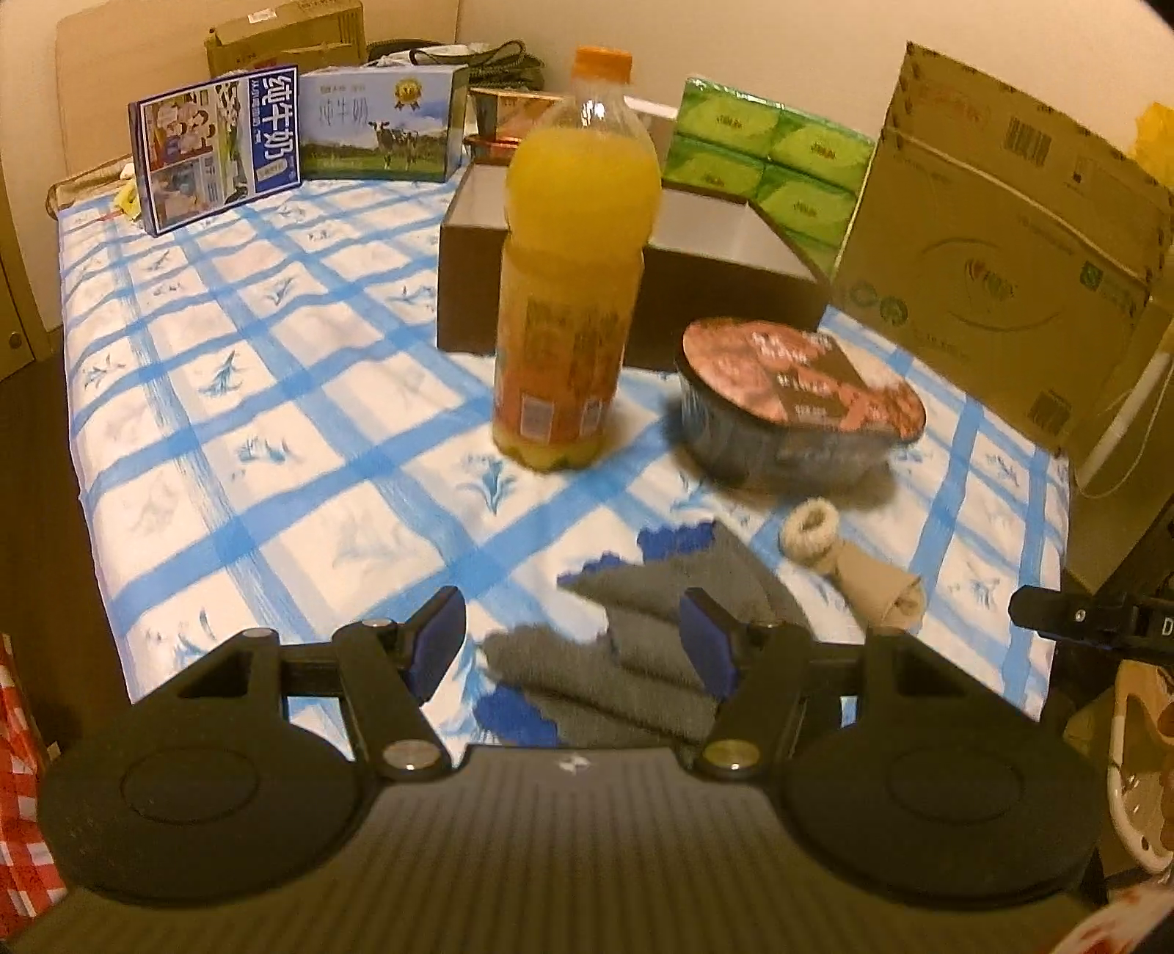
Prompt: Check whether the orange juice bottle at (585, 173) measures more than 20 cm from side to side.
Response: no

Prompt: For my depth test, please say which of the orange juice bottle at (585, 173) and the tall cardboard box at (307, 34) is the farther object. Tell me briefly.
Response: The tall cardboard box is further.

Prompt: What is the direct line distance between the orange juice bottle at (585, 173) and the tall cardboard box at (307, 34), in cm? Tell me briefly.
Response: Roughly 137.5 cm.

